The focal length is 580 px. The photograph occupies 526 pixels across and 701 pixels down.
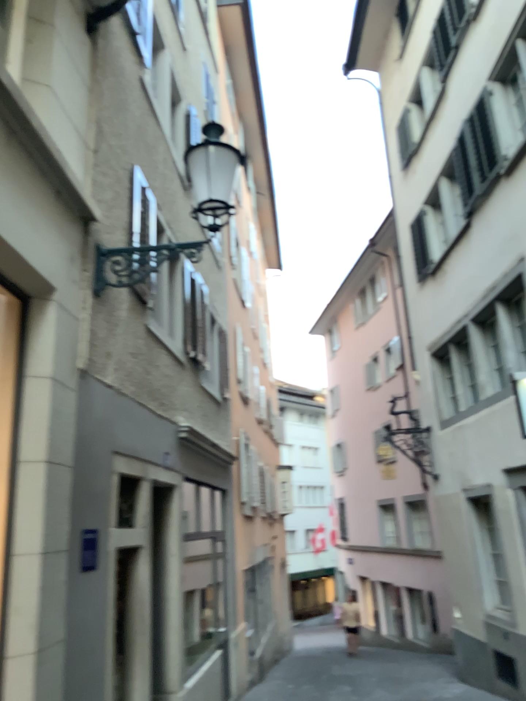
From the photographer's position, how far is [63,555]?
145 inches

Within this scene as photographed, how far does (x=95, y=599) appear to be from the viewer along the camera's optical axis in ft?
13.5

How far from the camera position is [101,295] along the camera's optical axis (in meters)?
4.57

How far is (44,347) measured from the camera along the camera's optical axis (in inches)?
146

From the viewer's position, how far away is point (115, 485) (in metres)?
4.65

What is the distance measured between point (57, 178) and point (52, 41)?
1.22m

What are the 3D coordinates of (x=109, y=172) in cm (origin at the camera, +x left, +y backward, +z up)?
(129, -487, 148)

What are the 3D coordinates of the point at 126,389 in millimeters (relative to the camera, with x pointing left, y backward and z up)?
(1142, -4805, -334)

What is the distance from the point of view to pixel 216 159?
456cm

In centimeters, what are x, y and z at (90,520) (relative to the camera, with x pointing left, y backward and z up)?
(124, -414, -122)

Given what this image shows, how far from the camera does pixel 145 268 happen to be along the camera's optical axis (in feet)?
15.7

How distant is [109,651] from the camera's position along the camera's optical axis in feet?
14.1

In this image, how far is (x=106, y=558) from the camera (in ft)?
14.4

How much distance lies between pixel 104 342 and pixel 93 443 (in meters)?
0.80
